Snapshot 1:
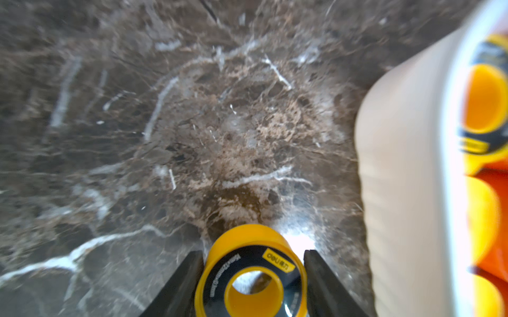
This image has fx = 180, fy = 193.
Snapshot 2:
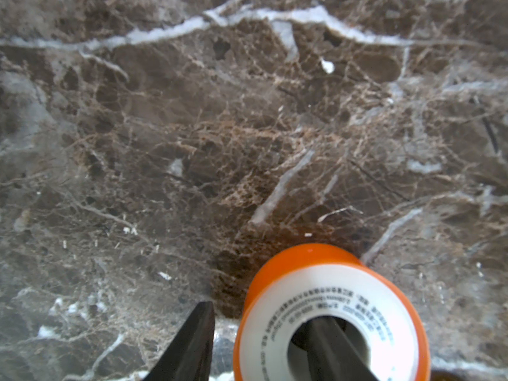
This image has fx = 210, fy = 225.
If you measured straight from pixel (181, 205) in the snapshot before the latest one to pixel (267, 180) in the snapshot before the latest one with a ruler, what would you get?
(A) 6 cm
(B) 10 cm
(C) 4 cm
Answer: A
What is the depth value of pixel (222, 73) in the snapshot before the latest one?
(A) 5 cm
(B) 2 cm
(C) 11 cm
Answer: C
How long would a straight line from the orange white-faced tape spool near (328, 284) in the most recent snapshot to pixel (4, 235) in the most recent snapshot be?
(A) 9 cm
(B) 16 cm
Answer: B
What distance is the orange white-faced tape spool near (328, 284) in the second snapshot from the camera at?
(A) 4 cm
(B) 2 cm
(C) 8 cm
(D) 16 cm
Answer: C
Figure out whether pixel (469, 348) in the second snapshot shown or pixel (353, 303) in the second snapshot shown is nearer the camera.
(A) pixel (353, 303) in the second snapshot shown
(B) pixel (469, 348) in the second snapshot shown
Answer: A
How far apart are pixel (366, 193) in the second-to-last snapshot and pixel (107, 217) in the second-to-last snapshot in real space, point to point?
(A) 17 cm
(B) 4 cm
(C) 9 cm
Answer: A
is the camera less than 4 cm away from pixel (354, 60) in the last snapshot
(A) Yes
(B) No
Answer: B
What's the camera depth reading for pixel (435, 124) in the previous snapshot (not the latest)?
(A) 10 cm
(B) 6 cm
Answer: B
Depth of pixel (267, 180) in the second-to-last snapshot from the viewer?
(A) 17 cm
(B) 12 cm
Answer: B
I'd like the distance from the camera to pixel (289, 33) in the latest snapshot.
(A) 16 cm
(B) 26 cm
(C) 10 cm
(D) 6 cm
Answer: C
